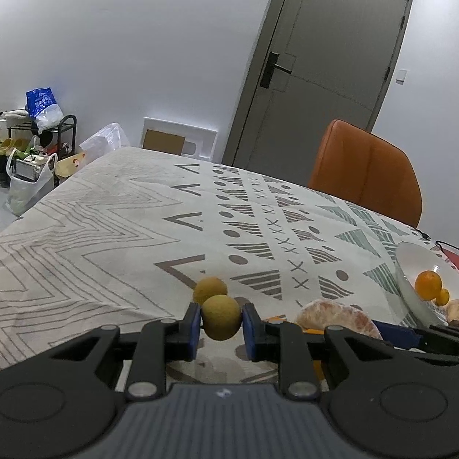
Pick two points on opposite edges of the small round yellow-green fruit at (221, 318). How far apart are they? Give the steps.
Physical size: about 2.4 cm
Edges: (219, 294), (224, 340)
Size in pixels = sqrt((224 - 219)^2 + (340 - 294)^2) = 46 px
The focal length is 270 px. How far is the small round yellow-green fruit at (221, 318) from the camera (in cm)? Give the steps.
Depth = focal length * physical size / size in pixels = 270 * 2.4 / 46 = 14.1 cm
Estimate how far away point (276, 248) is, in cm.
28.8
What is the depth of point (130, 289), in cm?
19.6
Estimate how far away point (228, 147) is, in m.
1.61
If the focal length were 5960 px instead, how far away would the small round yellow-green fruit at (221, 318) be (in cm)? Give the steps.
Depth = focal length * physical size / size in pixels = 5960 * 2.4 / 46 = 311.0 cm
